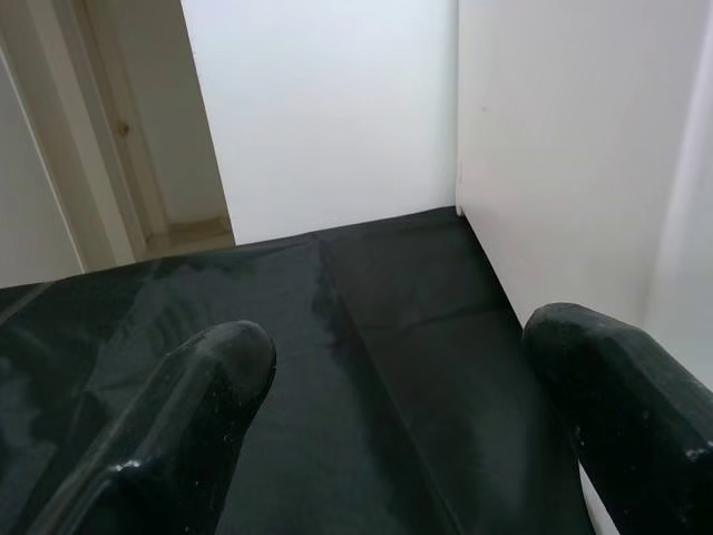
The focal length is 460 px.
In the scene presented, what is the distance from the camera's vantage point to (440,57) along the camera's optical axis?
1.749 feet

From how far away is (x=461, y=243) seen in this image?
0.481 meters

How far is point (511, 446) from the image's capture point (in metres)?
0.215

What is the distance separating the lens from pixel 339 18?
0.508 metres

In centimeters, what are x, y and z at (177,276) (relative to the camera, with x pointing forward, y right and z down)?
(49.0, -19.9, 0.7)

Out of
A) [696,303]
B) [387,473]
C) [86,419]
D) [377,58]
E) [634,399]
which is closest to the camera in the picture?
[634,399]

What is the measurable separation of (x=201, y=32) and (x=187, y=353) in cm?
53.3

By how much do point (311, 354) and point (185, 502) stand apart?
251 mm

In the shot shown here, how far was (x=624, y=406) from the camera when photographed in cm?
6.8

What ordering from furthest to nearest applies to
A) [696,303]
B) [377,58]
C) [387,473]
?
[377,58], [387,473], [696,303]

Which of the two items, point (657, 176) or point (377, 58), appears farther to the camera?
point (377, 58)

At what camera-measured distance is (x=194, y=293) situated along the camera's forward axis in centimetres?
44.2

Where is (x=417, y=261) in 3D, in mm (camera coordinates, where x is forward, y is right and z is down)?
(451, 57, -9)

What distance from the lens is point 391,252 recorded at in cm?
48.2

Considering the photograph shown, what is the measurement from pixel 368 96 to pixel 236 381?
52.5 centimetres

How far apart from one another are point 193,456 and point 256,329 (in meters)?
0.030

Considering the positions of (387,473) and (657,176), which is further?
(387,473)

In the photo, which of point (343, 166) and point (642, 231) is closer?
point (642, 231)

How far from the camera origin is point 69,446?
0.833 feet

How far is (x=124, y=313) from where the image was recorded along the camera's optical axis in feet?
1.373

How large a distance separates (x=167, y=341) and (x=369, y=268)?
19.5cm

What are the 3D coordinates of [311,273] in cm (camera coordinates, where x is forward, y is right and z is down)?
(45.5, -4.9, 0.4)

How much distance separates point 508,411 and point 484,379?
3.0 centimetres
